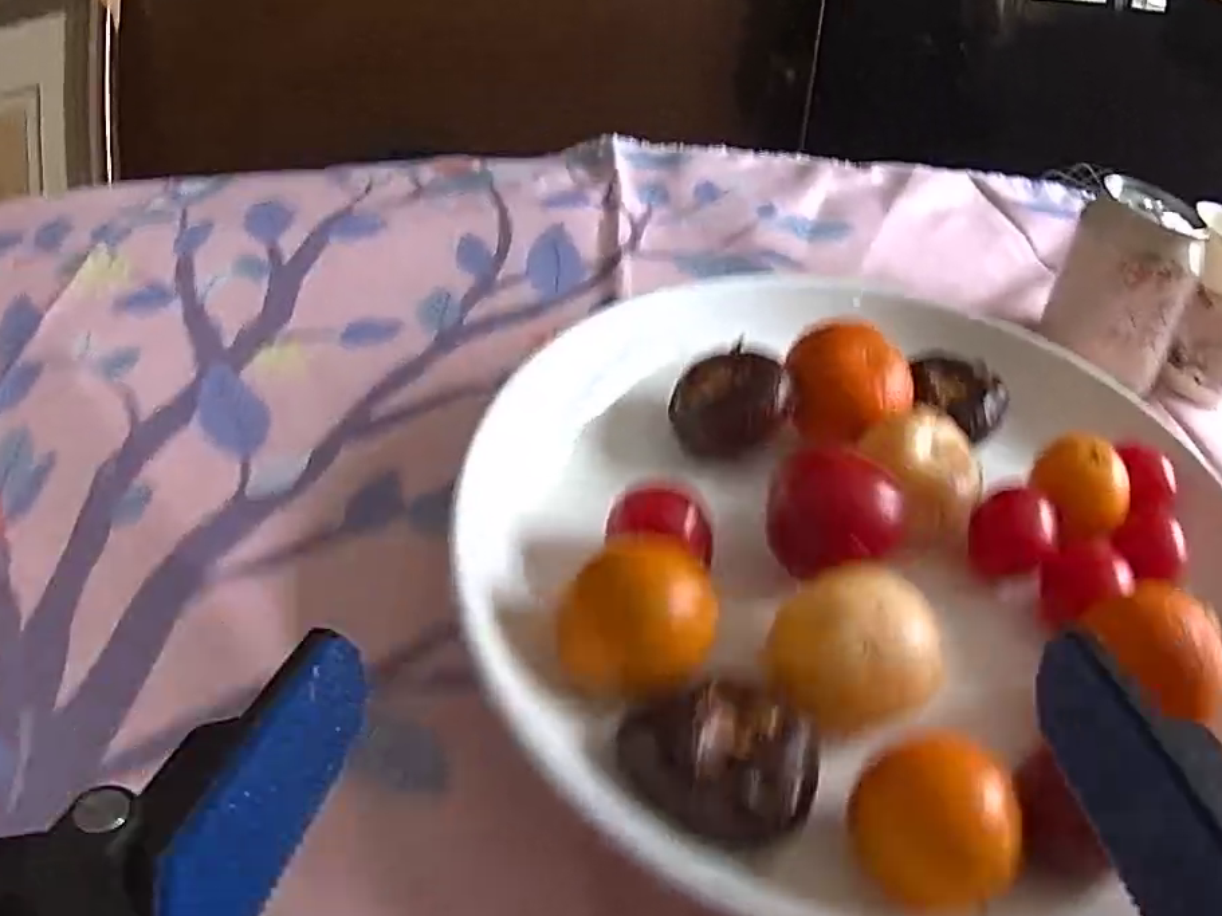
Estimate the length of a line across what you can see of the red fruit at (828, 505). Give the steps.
True size ~ 3.8 cm
Edges: (766, 524), (898, 485)
Apparent size = sqrt((898 - 766)**2 + (524 - 485)**2) = 138 px
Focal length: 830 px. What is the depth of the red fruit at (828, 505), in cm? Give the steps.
Depth = focal length * true size / apparent size = 830 * 3.8 / 138 = 22.9 cm
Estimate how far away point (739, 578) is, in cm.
23.4
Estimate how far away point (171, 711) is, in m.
0.169
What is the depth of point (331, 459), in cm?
25.4
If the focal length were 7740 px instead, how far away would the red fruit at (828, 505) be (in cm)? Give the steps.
Depth = focal length * true size / apparent size = 7740 * 3.8 / 138 = 213.1 cm
